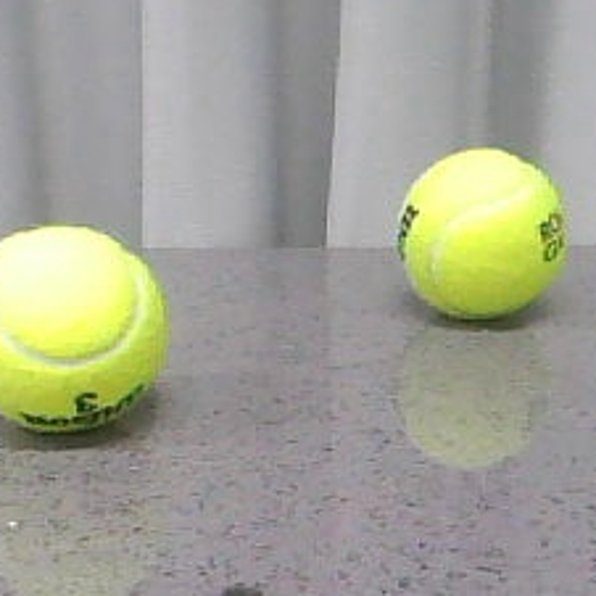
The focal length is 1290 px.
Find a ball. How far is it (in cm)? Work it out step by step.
Location: (59, 309)
Edge pixels: (61, 225), (61, 431)
Span in the image = 431 − 225 = 206 px
True span ≈ 6.4 cm
Distance = focal length × true span / span in the image = 1290 × 6.4 / 206 = 40.1 cm
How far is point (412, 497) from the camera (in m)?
0.374
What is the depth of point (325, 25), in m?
0.632
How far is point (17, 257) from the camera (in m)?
0.398
